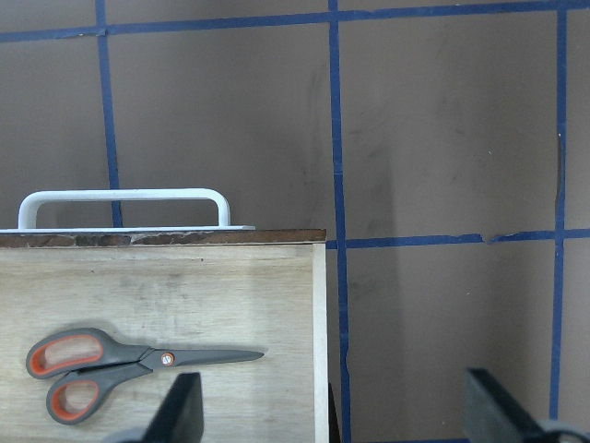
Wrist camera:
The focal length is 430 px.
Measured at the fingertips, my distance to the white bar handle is 29.7 centimeters.
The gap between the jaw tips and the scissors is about 27.9 centimeters.
